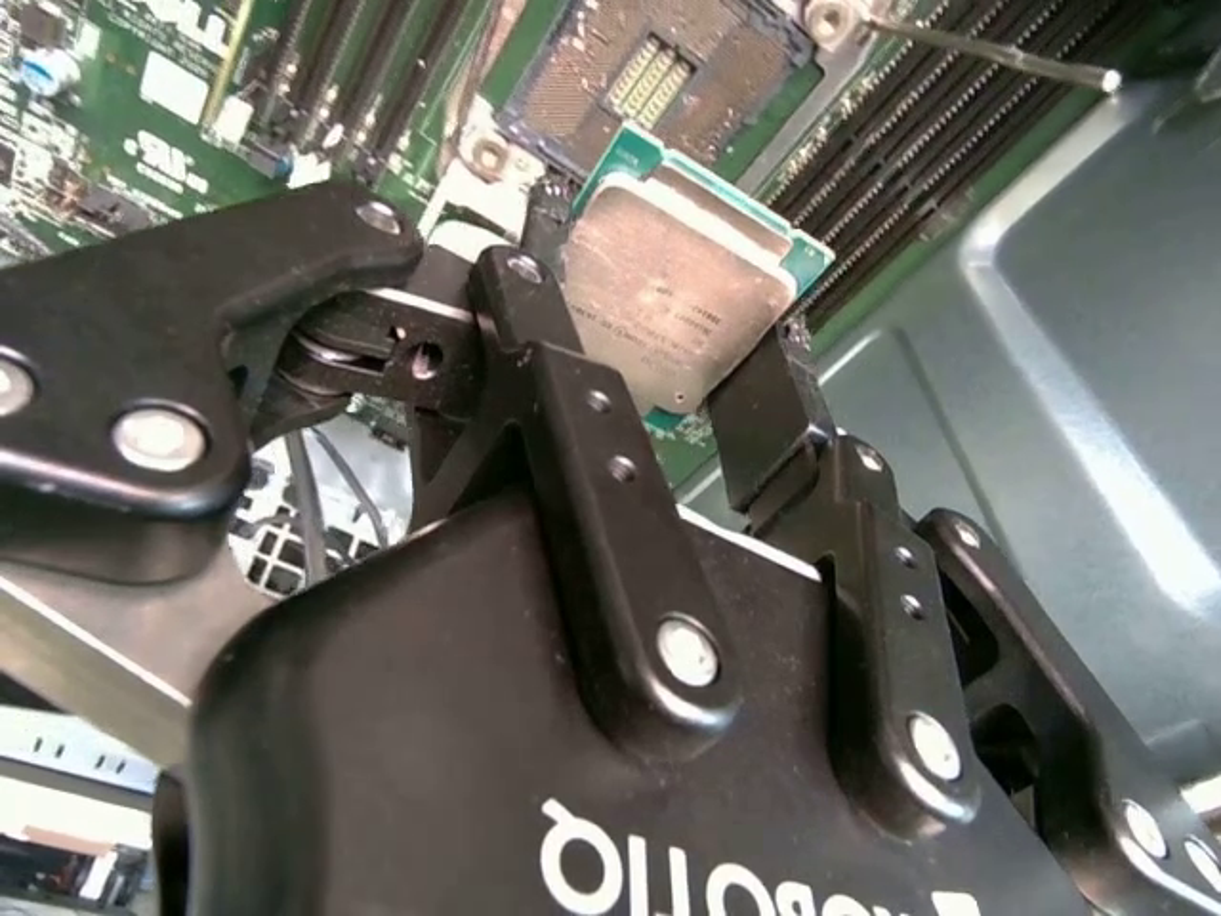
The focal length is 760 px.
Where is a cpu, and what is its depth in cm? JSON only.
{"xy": [685, 287], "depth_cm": 14.6}
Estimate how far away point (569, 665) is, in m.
0.07
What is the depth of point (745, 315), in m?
0.15
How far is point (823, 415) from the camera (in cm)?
13.9
